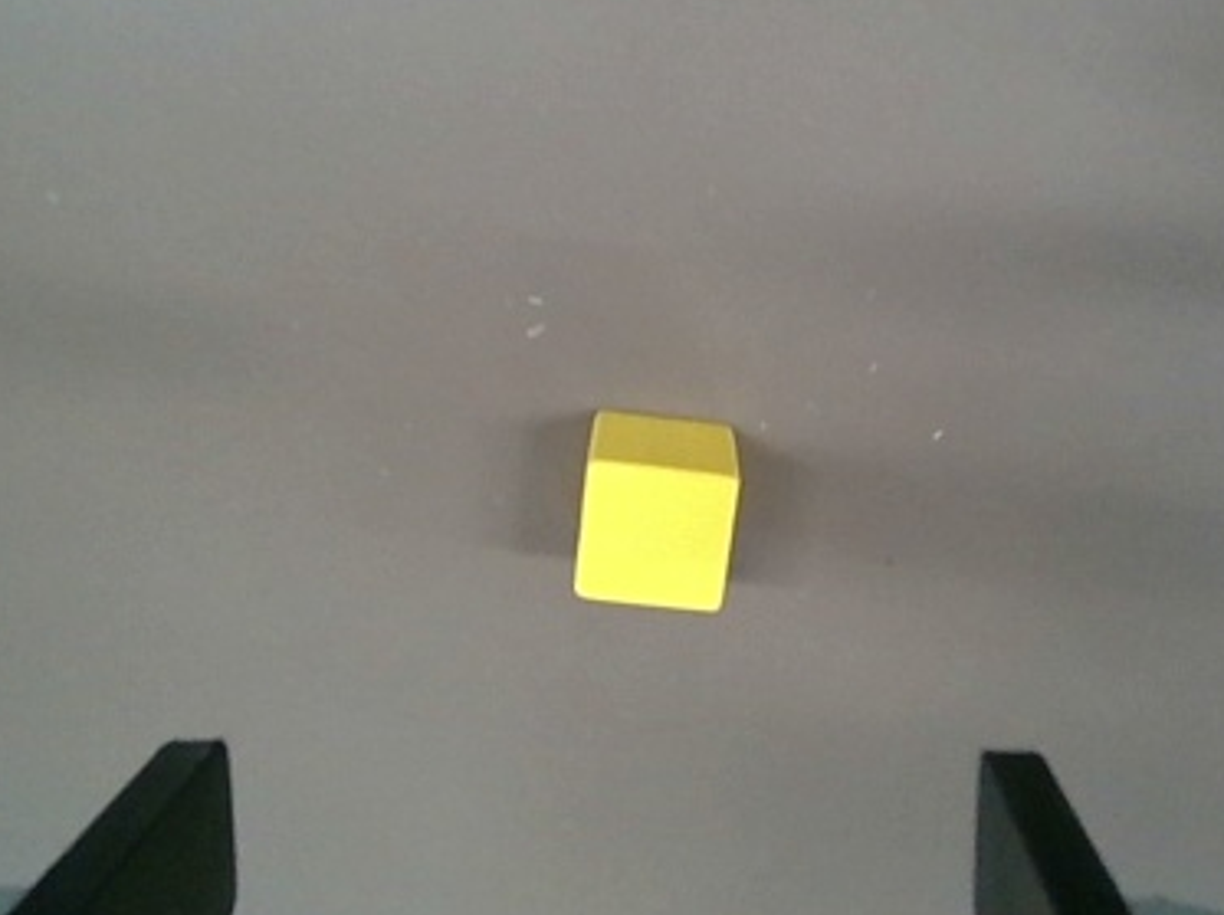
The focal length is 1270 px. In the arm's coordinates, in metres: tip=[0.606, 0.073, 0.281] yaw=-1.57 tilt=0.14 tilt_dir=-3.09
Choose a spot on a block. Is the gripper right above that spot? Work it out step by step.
Block: at (651, 513)
Going straight down, the gripper lands at: (654, 286)
Offset right in the image ≈ -0.001 m
Offset up in the image ≈ -0.064 m
Image right, in the arm's axes = (cos(yaw), sin(yaw)) = (cos(-1.57), sin(-1.57)) = (0.001, -1.000)
Image up, in the arm's axes = (-sin(yaw), cos(yaw)) = (1.000, 0.001)
Move = offset right × image right + offset up × image up = -0.001 × (0.001, -1.000) + (-0.064) × (1.000, 0.001) = (-0.064, 0.001) m
New position = tip + move = (0.606, 0.073) + (-0.064, 0.001) = (0.542, 0.074) m
Length of the move = √((-0.064)² + 0.001²) = 0.064 m
Lined up (within 0.02 m)? 0.064 ≥ 0.02, so no
